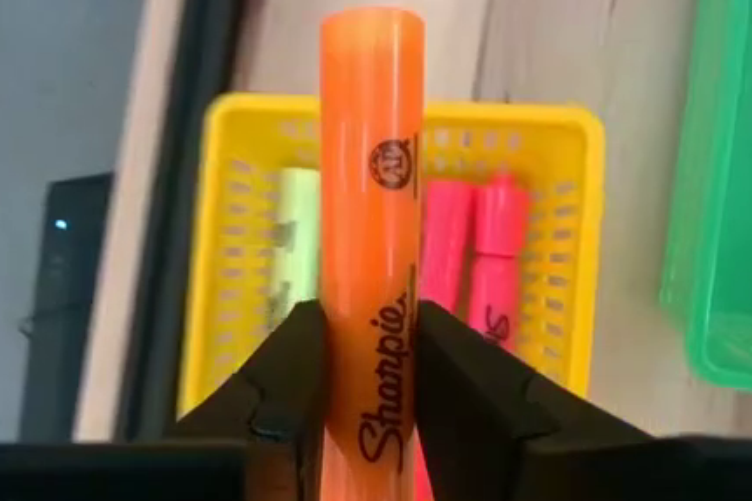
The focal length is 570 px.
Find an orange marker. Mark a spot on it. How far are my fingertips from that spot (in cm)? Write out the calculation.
Where the fingertips would meet: at (371, 331), depth ≈ 11.0 cm
Orange marker: at (372, 46), depth ≈ 8.8 cm
Forward = object depth - fingertip depth = 8.8 - 11.0 = -2.2 cm
Right of the fingertips ≈ -0.2 cm
Down from the fingertips ≈ -4.8 cm
Total distance = √(forward² + right² + down²) = √((-2.2)² + (-0.2)² + (-4.8)²) = 5.3 cm
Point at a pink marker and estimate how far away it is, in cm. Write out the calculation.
Pixel: (499, 198)
Edge pixels: (473, 260), (519, 263)
Size in the image = √((519 - 473)² + (263 - 260)²) = 46 px
Actual size ≈ 1.4 cm
Distance from the camera = focal length · actual size / size in the image = 570 · 1.4 / 46 = 17.3 cm
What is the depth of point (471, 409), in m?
0.07
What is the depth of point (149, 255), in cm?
22.2
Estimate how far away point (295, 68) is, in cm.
22.8
